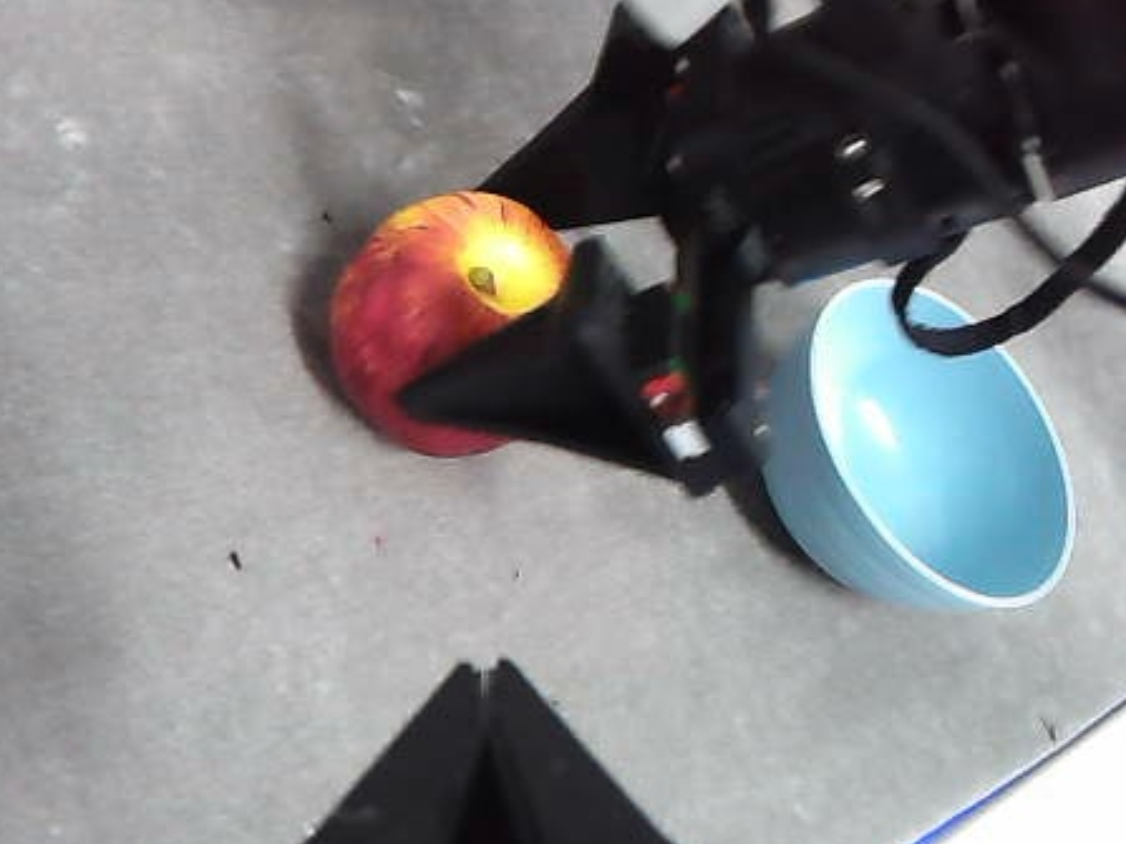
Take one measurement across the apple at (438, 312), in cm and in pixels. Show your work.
True size ≈ 7.5 cm
Opposite edges: (393, 436), (483, 193)
Size in pixels = √((483 − 393)² + (436 − 193)²) = 259 px
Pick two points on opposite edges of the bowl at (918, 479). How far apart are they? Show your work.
True size ≈ 11.5 cm
Opposite edges: (775, 376), (1070, 556)
Size in pixels = √((1070 − 775)² + (556 − 376)²) = 346 px
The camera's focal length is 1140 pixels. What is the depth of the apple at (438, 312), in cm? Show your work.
Distance from the camera = focal length × true size ÷ size in pixels = 1140 × 7.5 ÷ 259 = 33.0 cm
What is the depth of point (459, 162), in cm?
42.2
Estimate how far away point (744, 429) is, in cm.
28.1
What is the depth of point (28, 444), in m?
0.300
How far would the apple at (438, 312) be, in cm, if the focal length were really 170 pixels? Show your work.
Distance from the camera = focal length × true size ÷ size in pixels = 170 × 7.5 ÷ 259 = 4.9 cm
